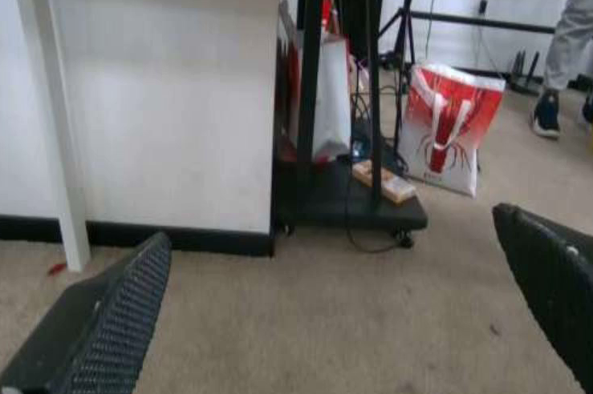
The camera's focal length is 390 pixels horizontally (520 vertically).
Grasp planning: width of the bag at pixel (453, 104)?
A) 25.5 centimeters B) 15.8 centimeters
A

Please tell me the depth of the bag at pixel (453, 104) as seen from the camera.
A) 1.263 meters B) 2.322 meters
A

